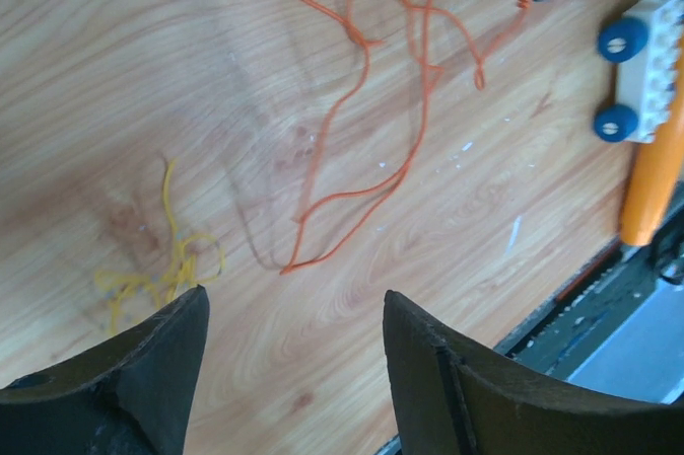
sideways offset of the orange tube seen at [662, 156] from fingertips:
right by 0.313 metres
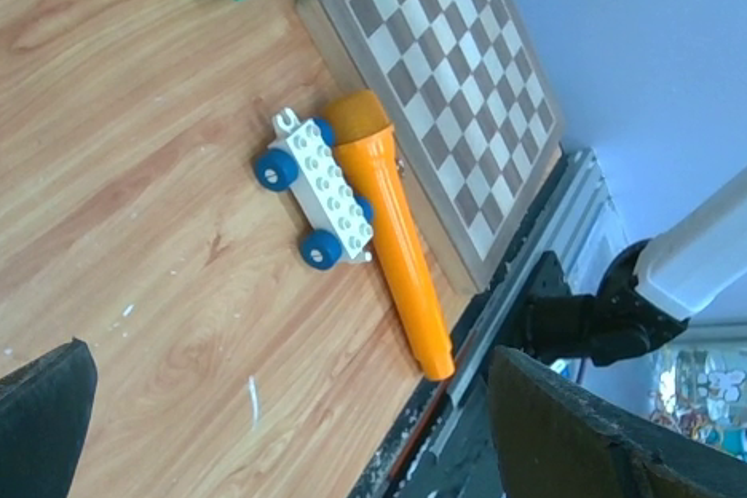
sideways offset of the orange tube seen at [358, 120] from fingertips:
right by 0.046 metres
